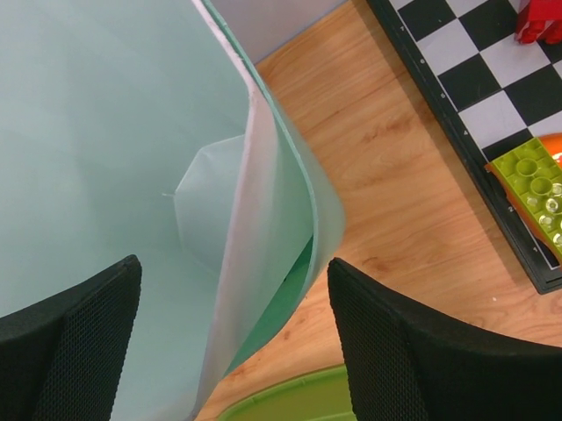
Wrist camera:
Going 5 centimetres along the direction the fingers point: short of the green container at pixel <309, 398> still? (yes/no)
No
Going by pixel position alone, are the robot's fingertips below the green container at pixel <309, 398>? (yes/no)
No
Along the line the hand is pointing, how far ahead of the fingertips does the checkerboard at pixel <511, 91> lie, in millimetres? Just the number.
190
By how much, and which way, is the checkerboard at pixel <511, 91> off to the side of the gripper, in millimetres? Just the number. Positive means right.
218
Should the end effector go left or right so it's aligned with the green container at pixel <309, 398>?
right
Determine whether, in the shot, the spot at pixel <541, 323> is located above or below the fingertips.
Below
